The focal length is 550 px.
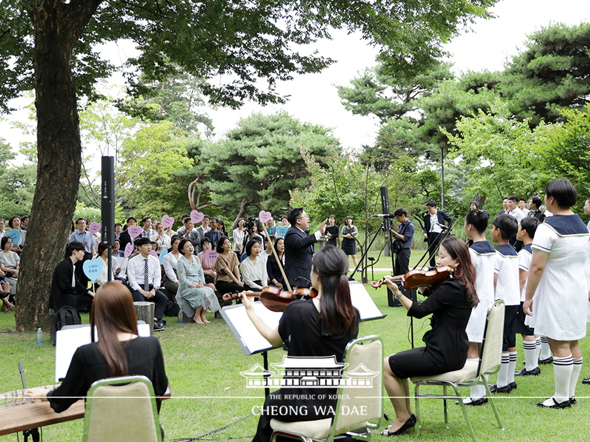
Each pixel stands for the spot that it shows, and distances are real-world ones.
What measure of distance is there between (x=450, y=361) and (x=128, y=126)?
2438cm

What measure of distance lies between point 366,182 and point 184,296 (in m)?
9.81

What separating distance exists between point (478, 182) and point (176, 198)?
16203mm

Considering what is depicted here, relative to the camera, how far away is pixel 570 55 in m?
20.0

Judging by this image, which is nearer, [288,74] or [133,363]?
[133,363]

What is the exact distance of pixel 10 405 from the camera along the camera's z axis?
10.3ft

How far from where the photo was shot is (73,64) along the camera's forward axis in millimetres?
11639

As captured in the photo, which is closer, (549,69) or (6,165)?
(549,69)

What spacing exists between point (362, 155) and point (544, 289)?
1671 cm

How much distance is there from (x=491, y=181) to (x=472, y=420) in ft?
58.0

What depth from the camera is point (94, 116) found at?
2520 centimetres

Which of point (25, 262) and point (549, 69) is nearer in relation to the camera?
point (25, 262)

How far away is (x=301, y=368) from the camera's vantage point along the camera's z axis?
3225 mm

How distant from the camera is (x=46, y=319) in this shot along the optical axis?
8.90m

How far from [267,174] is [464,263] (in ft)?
76.7

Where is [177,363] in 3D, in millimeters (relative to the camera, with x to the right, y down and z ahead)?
(-1433, 1745, 6767)

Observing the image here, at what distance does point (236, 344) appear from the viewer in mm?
7785

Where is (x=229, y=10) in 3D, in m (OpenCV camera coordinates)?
(-1.15, -3.67, 9.59)

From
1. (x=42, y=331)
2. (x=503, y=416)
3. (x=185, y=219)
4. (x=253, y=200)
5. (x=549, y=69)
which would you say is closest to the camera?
(x=503, y=416)

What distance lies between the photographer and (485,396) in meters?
4.94

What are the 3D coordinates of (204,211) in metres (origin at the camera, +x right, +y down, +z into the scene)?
(-5.06, -0.55, 30.77)

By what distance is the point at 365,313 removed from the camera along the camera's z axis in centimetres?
460

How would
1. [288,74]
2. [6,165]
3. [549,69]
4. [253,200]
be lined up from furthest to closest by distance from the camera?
1. [6,165]
2. [253,200]
3. [549,69]
4. [288,74]
